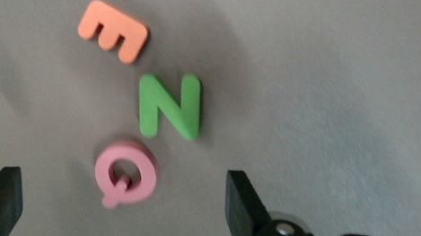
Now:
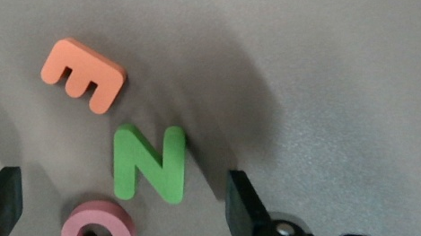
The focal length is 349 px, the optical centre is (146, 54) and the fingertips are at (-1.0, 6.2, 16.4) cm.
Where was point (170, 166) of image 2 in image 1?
[187, 107]
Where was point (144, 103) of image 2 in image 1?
[164, 54]
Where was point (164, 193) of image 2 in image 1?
[183, 131]
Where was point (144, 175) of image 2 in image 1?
[166, 115]
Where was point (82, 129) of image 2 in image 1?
[112, 78]
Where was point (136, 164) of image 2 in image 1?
[159, 106]
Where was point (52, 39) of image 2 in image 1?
[85, 0]
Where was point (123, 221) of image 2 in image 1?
[148, 156]
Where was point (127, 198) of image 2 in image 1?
[151, 136]
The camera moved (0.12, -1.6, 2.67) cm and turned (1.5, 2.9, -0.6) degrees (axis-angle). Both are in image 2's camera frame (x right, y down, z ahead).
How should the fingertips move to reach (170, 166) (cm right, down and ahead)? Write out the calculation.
Same point in image 1: (187, 107)
Lens distortion: small
Without the rotation = (187, 107) rotated by (-1.5, -2.9, 0.6) degrees = (169, 116)
Disparity in y = 116 - 166 = -50 px
Pixels from centre = 116 - 54 = 62 px
Depth = (focal length * move down - pixels from centre * move ahead) / disparity = (349 * (-1.6) - 62 * 2.67) / (-50) = (-558.4 - 165.54) / (-50) = -723.94 / (-50) = 14.5 cm
Right of the camera = (x - centre x) * depth / focal length = (170 - 146) * 14.5 / 349 = 1.0 cm
Down from the camera = (y - centre y) * depth / focal length = (166 - 54) * 14.5 / 349 = 4.7 cm
From the fingertips = (right, down, depth) - fingertips = (1.0, 4.7, 14.5) - (-1.0, 6.2, 16.4) = (2.0, -1.5, -1.9) cm
If I closed now, would that point be between the fingertips? maybe
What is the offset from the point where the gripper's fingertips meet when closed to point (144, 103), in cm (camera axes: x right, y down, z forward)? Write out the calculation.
Same point in image 1: (164, 54)
Lens distortion: small
Without the rotation = (164, 54) rotated by (-1.5, -2.9, 0.6) degrees = (146, 63)
Disparity in y = 63 - 103 = -40 px
Pixels from centre = 63 - 54 = 9 px
Depth = (focal length * move down - pixels from centre * move ahead) / disparity = (349 * (-1.6) - 9 * 2.67) / (-40) = (-558.4 - 24.03) / (-40) = -582.43 / (-40) = 14.6 cm
Right of the camera = (x - centre x) * depth / focal length = (144 - 146) * 14.6 / 349 = -0.1 cm
Down from the camera = (y - centre y) * depth / focal length = (103 - 54) * 14.6 / 349 = 2.0 cm
From the fingertips = (right, down, depth) - fingertips = (-0.1, 2.0, 14.6) - (-1.0, 6.2, 16.4) = (0.9, -4.2, -1.8) cm
If I closed now, would that point be between the fingertips? no
